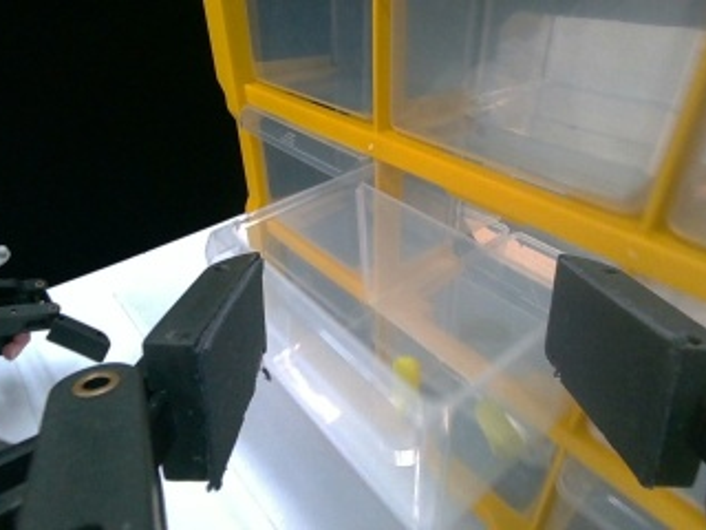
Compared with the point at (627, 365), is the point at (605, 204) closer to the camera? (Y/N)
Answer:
N
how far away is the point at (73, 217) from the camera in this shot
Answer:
89.9 cm
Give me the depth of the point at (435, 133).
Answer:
19.9 cm
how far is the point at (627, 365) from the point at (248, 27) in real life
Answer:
27.5 cm
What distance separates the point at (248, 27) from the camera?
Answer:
27.8 cm
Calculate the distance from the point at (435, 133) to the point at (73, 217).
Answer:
89.3 cm
